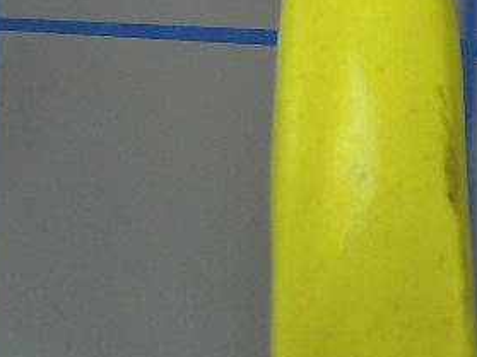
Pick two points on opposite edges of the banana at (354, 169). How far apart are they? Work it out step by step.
Real size ≈ 3.2 cm
Edge pixels: (272, 169), (465, 169)
Size in the image = 465 − 272 = 193 px
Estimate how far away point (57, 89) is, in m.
0.579
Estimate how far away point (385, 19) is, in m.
0.136
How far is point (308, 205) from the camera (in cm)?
12.6
